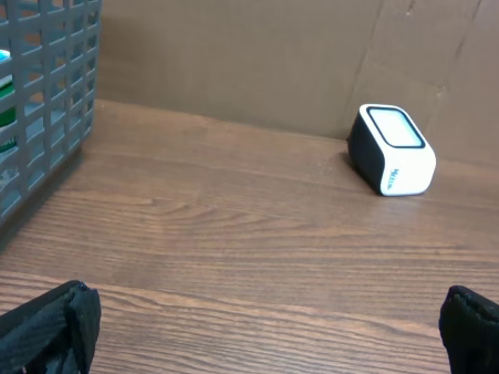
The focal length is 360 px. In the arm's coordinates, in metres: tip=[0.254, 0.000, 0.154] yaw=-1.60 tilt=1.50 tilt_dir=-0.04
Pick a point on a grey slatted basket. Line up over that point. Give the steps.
Grey slatted basket: pixel (50, 42)
Where the gripper would land: below the picture
Offset right in the picture: about -0.172 m
Offset up in the picture: about 0.229 m
Picture right, in the arm's axes = (cos(yaw), sin(yaw)) = (cos(-1.60), sin(-1.60)) = (-0.029, -1.000)
Picture up, in the arm's axes = (-sin(yaw), cos(yaw)) = (1.000, -0.029)
Move = offset right * picture right + offset up * picture up = -0.172 * (-0.029, -1.000) + 0.229 * (1.000, -0.029) = (0.234, 0.165) m
Target = tip + move = (0.254, 0.000) + (0.234, 0.165) = (0.488, 0.165) m
Length of the move = sqrt(0.234^2 + 0.165^2) = 0.286 m
Lined up before moving (within 0.02 m)? 0.286 >= 0.02, so no
